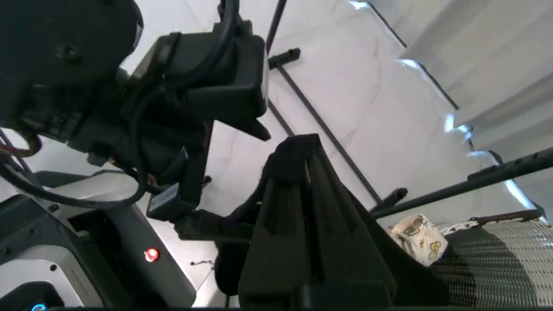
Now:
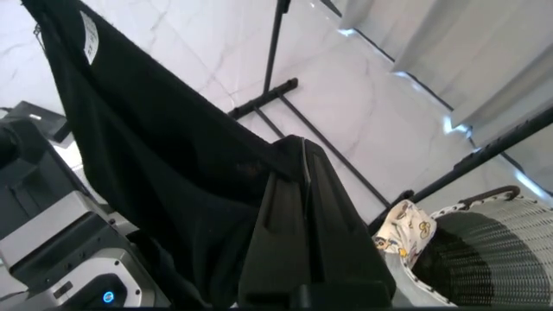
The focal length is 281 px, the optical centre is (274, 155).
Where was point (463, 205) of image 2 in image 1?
[476, 223]
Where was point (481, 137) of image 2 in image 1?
[482, 141]
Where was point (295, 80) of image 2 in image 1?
[297, 51]
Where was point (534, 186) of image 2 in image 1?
[521, 196]
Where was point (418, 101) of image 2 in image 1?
[423, 93]
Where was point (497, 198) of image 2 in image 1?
[513, 219]
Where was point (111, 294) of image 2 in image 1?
[41, 306]
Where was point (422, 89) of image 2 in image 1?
[430, 81]
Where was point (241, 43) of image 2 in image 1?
out of view
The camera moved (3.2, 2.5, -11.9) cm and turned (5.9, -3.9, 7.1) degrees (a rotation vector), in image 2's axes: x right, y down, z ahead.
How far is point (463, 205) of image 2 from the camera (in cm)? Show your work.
In image 1: (476, 223)
Lens distortion: small
With the camera's turn undone = (476, 223) rotated by (-5.9, 3.9, -7.1) degrees = (522, 230)
Disparity in x = 522 - 463 = 59 px
Pixels from centre = 522 - 274 = 248 px
Depth = (focal length * move right - pixels from centre * move ahead) / disparity = (281 * 3.2 - 248 * (-11.9)) / 59 = (899.2 - (-2951.2)) / 59 = 3850.4 / 59 = 65.3 cm
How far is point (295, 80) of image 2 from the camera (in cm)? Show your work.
In image 1: (297, 51)
Lens distortion: small
With the camera's turn undone = (297, 51) rotated by (-5.9, 3.9, -7.1) degrees = (304, 79)
Disparity in x = 304 - 295 = 9 px, too small to triangulate
Depth by eye: about 133.7 cm
